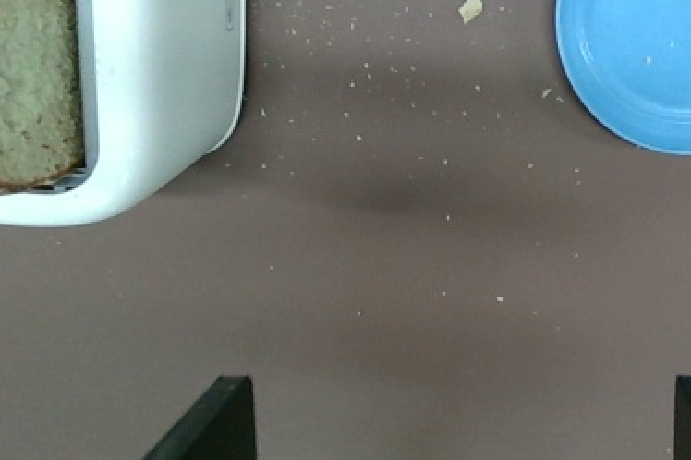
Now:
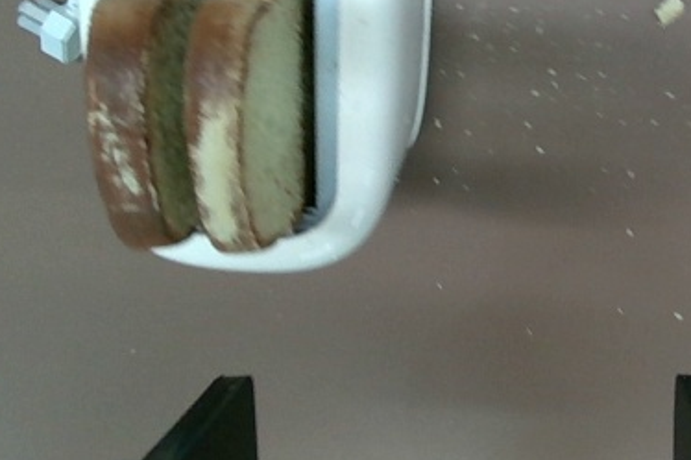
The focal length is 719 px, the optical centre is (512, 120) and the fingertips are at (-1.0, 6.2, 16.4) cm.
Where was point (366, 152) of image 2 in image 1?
[125, 115]
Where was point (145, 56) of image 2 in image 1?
out of view
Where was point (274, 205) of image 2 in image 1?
[20, 154]
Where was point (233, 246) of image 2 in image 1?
out of view
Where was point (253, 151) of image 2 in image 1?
out of view
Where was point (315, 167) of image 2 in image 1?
[83, 130]
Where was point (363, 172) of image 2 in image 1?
[123, 134]
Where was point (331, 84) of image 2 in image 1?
[91, 53]
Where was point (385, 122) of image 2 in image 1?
[144, 90]
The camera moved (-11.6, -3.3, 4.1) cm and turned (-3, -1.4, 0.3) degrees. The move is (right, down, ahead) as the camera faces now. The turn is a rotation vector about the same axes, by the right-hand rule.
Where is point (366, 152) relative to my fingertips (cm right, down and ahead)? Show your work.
Match in image 1: (125, 115)
Lens distortion: small
With the camera's turn undone = (125, 115) rotated by (3, 1.4, -0.3) degrees = (147, 80)
Parallax in x = 147 − 366 = -219 px
Pixels from centre = 147 − 512 = -365 px
Depth = (focal length × move right − pixels from centre × move ahead) / parallax = (719 × (-11.6) − (-365) × 4.1) / (-219) = (-8340.4 − (-1496.5)) / (-219) = -6843.9 / (-219) = 31.3 cm
Right of the camera = (x − centre x) × depth / focal length = (366 − 512) × 31.3 / 719 = -6.4 cm
Down from the camera = (y − centre y) × depth / focal length = (152 − 120) × 31.3 / 719 = 1.4 cm
Offset = (right, down, depth) − fingertips = (-6.4, 1.4, 31.3) − (-1.0, 6.2, 16.4) = (-5.4, -4.8, 14.9) cm
Between the fingers? no
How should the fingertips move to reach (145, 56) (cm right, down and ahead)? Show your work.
Match in image 1: out of view, so can't triangulate
Estimated depth ≈ 23.4 cm
Right of the camera ≈ -12.1 cm
Down from the camera ≈ -2.1 cm
Offset = (right, down, depth) − fingertips = (-12.1, -2.1, 23.4) − (-1.0, 6.2, 16.4) = (-11.1, -8.3, 7.0) cm
Between the fingers? no
